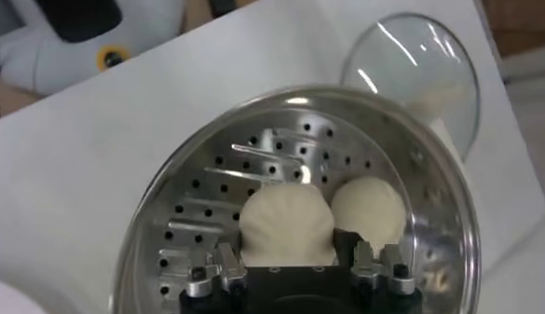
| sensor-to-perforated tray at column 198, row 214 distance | 10.2 inches |
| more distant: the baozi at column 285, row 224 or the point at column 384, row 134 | the point at column 384, row 134 |
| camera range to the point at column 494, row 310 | 19.8 inches |
